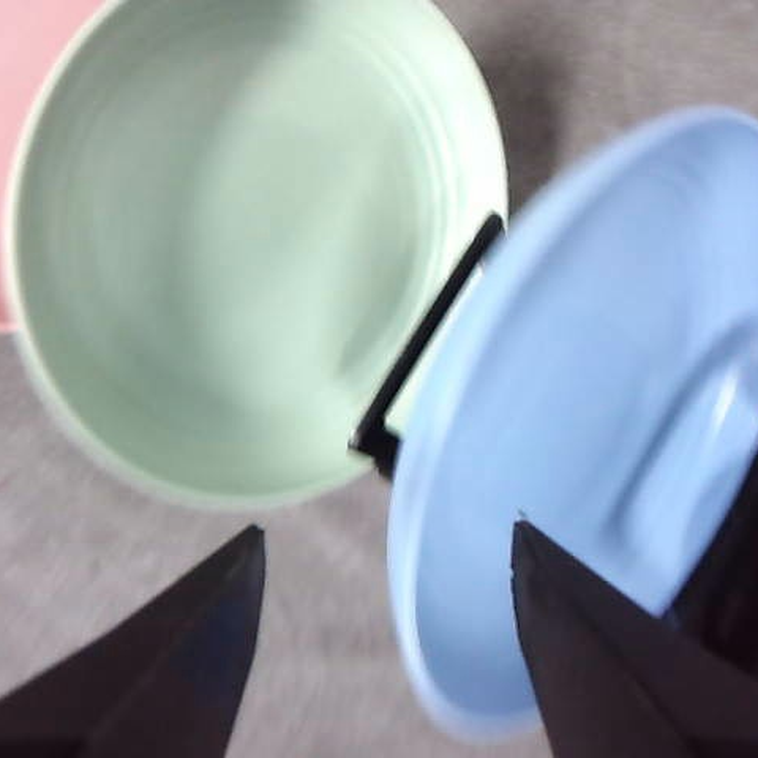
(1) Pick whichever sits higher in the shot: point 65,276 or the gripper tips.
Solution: point 65,276
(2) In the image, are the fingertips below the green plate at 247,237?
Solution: yes
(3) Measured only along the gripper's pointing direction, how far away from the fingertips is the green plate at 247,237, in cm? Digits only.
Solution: 16.8
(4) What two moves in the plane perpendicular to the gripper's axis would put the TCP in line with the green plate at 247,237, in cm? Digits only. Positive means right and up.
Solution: [-5.3, +2.4]
